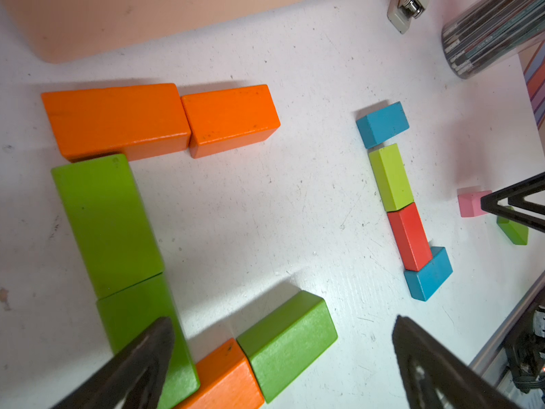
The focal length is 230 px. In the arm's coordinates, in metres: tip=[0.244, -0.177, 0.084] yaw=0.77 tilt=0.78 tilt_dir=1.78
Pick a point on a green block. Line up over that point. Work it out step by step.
Green block: at (290, 338)
Where the gripper would land: (233, 296)
Error right in the picture ≈ 0.029 m
Error up in the picture ≈ -0.021 m
Picture right, in the arm's axes = (cos(yaw), sin(yaw)) = (cos(0.77), sin(0.77)) = (0.718, 0.696)
Picture up, in the arm's axes = (-sin(yaw), cos(yaw)) = (-0.696, 0.718)
Move = error right * picture right + error up * picture up = 0.029 * (0.718, 0.696) + (-0.021) * (-0.696, 0.718) = (0.035, 0.005) m
Goal = tip + move = (0.244, -0.177) + (0.035, 0.005) = (0.279, -0.172) m
Distance to move = sqrt(0.035^2 + 0.005^2) = 0.035 m
Lined up before moving (within 0.02 m)? 0.035 >= 0.02, so no
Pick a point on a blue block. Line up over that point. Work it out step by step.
Blue block: at (383, 124)
Where the gripper would land: (233, 296)
Error right in the picture ≈ 0.140 m
Error up in the picture ≈ 0.141 m
Picture right, in the arm's axes = (cos(yaw), sin(yaw)) = (cos(0.77), sin(0.77)) = (0.718, 0.696)
Picture up, in the arm's axes = (-sin(yaw), cos(yaw)) = (-0.696, 0.718)
Move = error right * picture right + error up * picture up = 0.140 * (0.718, 0.696) + 0.141 * (-0.696, 0.718) = (0.002, 0.199) m
Goal = tip + move = (0.244, -0.177) + (0.002, 0.199) = (0.246, 0.022) m
Distance to move = sqrt(0.002^2 + 0.199^2) = 0.199 m
Lined up before moving (within 0.02 m)? 0.199 >= 0.02, so no
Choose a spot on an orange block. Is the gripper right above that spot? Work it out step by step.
Orange block: at (130, 121)
Where the gripper would land: (233, 296)
Error right in the picture ≈ -0.064 m
Error up in the picture ≈ 0.090 m
Picture right, in the arm's axes = (cos(yaw), sin(yaw)) = (cos(0.77), sin(0.77)) = (0.718, 0.696)
Picture up, in the arm's axes = (-sin(yaw), cos(yaw)) = (-0.696, 0.718)
Move = error right * picture right + error up * picture up = -0.064 * (0.718, 0.696) + 0.090 * (-0.696, 0.718) = (-0.109, 0.020) m
Goal = tip + move = (0.244, -0.177) + (-0.109, 0.020) = (0.135, -0.157) m
Distance to move = sqrt((-0.109)^2 + 0.020^2) = 0.111 m
Lined up (within 0.02 m)? 0.111 >= 0.02, so no
